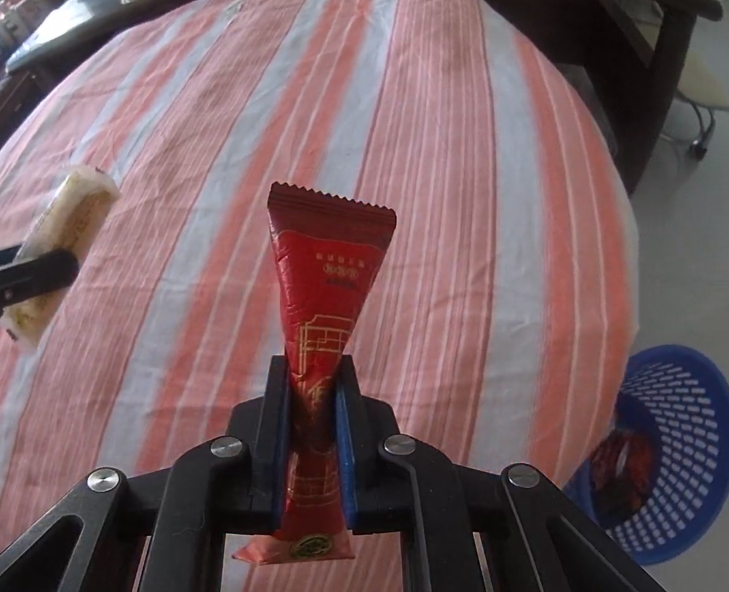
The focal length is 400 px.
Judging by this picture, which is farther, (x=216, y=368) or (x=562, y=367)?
(x=216, y=368)

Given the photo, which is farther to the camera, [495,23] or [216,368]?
[495,23]

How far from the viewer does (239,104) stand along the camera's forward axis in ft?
0.949

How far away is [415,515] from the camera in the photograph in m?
0.062

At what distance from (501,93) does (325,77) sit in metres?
0.140

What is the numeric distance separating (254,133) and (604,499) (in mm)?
628

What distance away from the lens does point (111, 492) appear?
58 millimetres

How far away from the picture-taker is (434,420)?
17.6 cm

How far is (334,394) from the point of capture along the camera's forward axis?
100 mm

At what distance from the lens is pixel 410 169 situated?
0.236 m

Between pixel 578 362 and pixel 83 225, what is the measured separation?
234 millimetres

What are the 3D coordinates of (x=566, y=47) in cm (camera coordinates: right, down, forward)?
(48.4, -53.9, 70.0)

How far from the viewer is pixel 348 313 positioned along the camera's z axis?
0.103 m

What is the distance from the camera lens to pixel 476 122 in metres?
0.241

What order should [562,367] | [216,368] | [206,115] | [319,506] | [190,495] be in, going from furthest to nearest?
[206,115]
[216,368]
[562,367]
[319,506]
[190,495]

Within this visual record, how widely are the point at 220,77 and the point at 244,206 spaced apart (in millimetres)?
163

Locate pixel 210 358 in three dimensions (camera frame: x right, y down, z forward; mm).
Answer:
(-82, 35, 205)

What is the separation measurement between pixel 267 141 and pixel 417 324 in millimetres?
170

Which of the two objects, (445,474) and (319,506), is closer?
(445,474)

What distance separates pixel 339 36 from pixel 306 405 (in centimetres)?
33.8

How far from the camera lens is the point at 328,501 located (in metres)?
0.096

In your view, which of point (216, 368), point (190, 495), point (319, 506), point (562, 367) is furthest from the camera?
point (216, 368)

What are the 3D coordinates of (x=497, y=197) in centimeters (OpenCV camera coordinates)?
(7.7, -5.4, 21.7)
